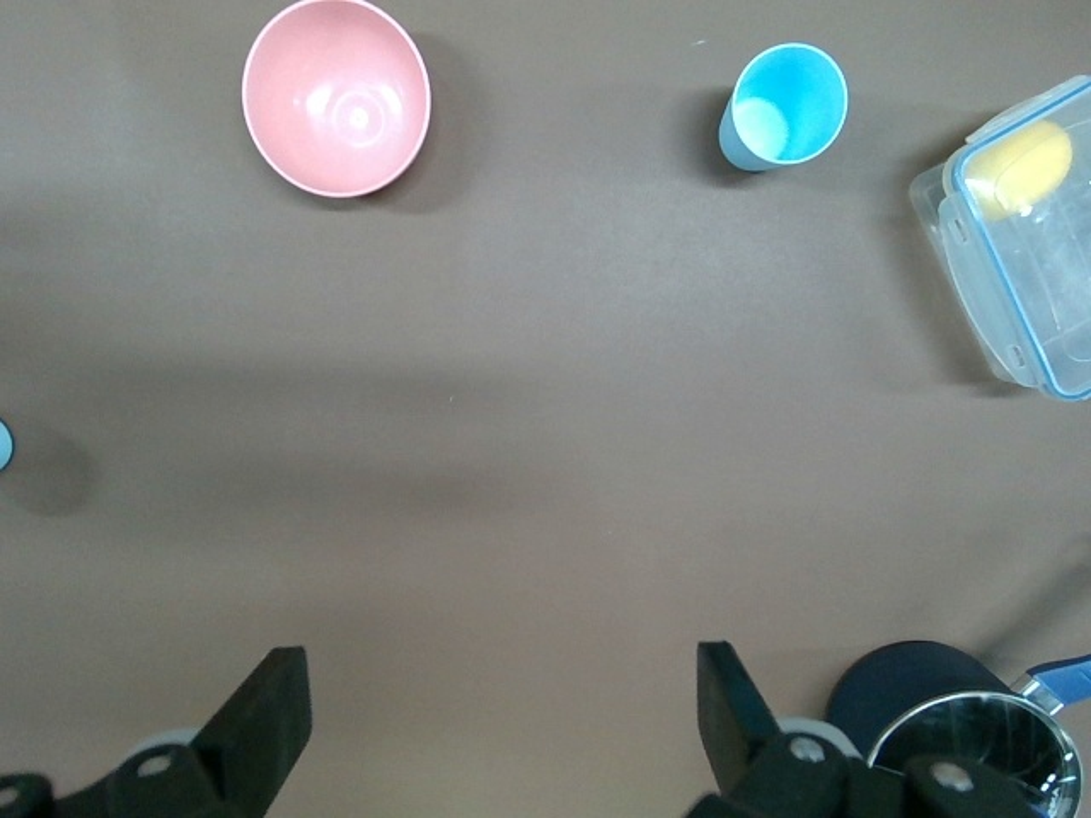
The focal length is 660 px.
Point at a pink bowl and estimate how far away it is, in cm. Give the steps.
Pixel: (336, 96)
Endpoints: (242, 98), (430, 98)
Size in pixels = 430 − 242 = 188 px
Actual size ≈ 13.2 cm
Depth = focal length × actual size ÷ size in pixels = 660 × 13.2 ÷ 188 = 46.3 cm
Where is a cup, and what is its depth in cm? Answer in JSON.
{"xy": [785, 106], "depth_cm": 49.0}
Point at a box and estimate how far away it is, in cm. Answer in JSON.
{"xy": [1021, 256], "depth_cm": 45.9}
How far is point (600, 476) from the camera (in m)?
0.558
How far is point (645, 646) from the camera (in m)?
0.586
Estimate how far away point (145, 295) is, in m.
0.538
